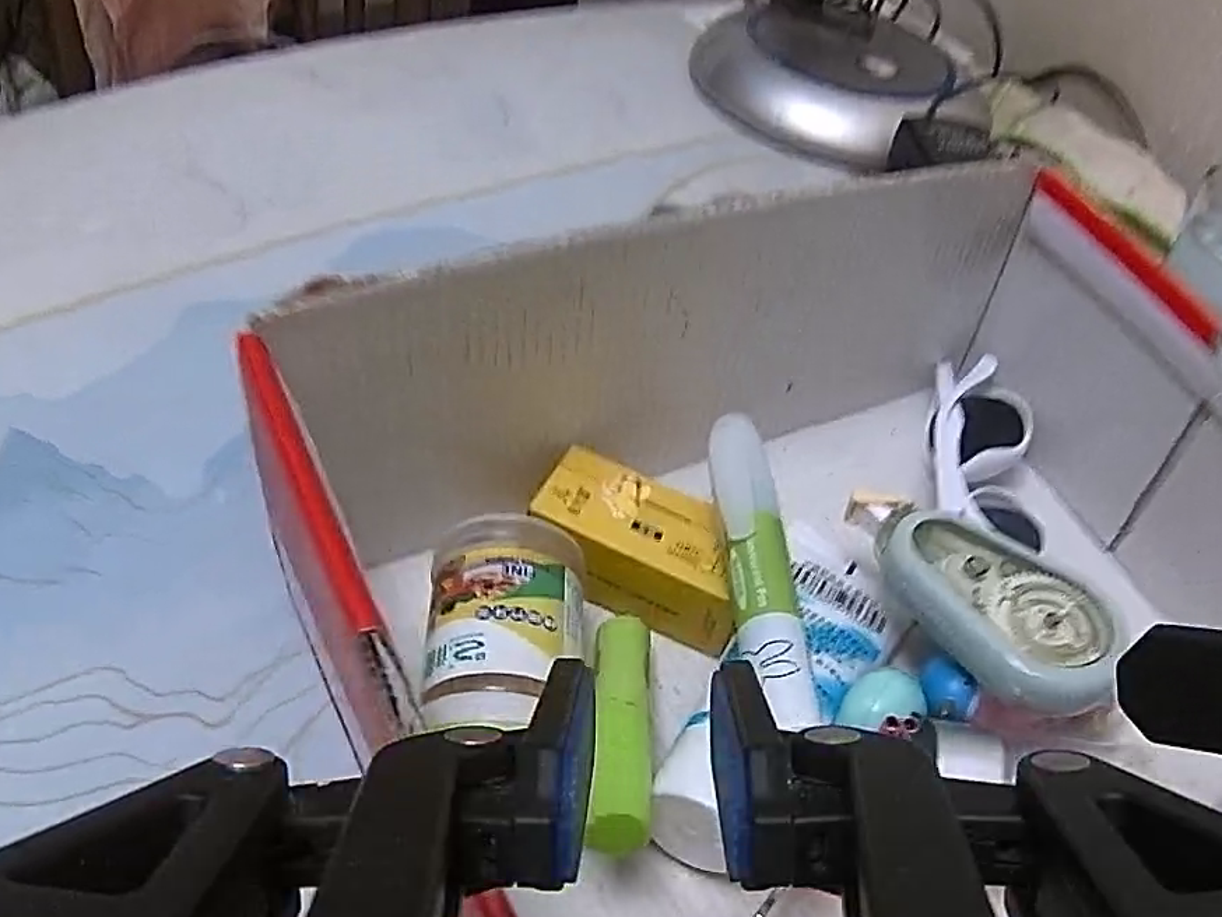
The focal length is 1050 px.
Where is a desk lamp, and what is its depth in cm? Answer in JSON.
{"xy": [818, 78], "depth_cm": 55.5}
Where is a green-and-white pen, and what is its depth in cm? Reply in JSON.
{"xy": [758, 568], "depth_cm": 29.1}
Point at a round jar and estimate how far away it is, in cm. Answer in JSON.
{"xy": [497, 617], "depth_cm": 27.1}
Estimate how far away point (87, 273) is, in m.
0.408
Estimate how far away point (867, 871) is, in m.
0.076
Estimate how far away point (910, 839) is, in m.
0.081
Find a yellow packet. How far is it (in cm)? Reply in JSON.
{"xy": [636, 547], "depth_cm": 31.2}
